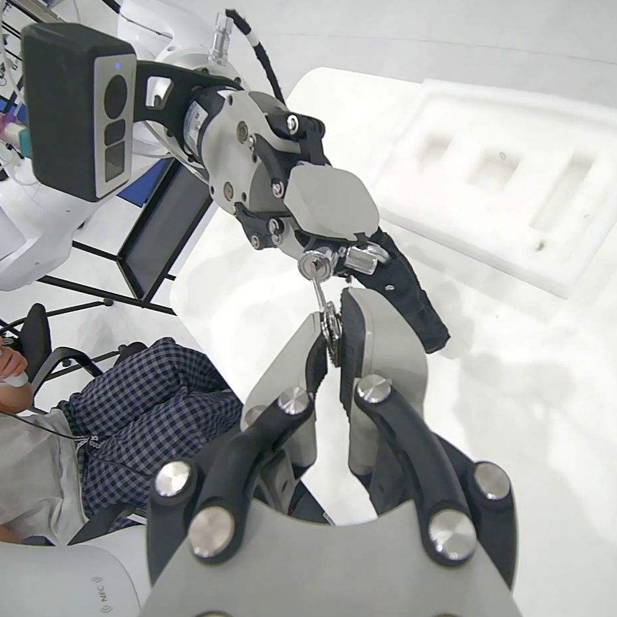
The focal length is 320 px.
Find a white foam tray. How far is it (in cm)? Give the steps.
Position in the image: (523, 182)
Endpoints: (471, 256), (542, 95)
Span in the image = sqrt((542 - 471)^2 + (256 - 95)^2) = 176 px
Actual span ≈ 21.6 cm
Depth = focal length * actual span / span in the image = 320 * 21.6 / 176 = 39.3 cm
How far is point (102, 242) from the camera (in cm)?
222.9
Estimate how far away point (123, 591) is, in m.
0.282
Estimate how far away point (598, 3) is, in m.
0.970
